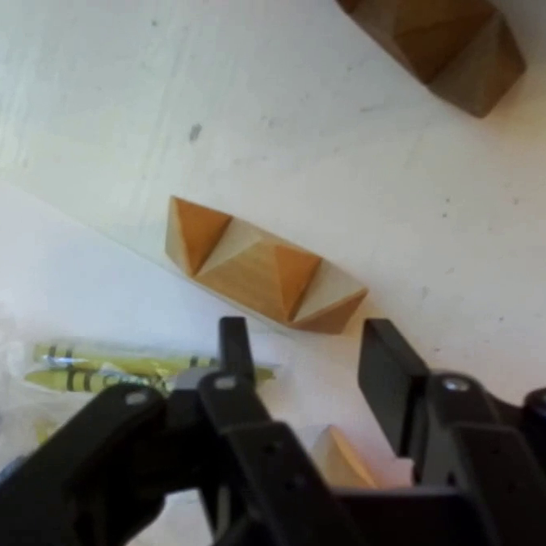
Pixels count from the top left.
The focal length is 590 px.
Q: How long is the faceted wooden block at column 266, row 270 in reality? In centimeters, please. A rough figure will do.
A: Around 6 centimeters long.
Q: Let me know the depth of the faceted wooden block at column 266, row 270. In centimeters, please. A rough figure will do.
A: 17 centimeters from the camera.
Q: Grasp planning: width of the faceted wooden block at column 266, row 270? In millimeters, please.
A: Probably around 24 millimeters.
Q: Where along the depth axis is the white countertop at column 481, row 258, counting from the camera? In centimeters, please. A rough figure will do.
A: Around 18 centimeters.
